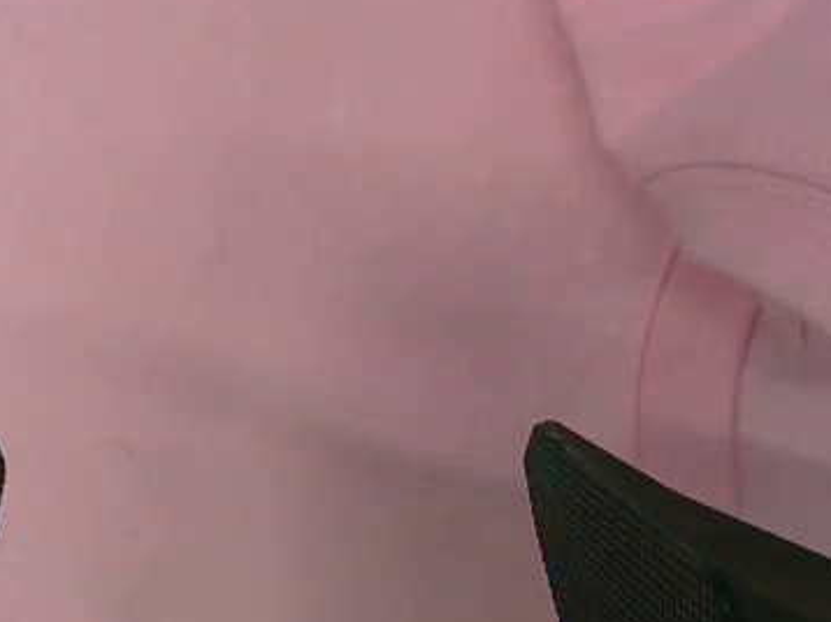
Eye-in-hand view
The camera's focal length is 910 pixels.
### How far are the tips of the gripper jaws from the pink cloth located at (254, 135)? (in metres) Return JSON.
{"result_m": 0.106}

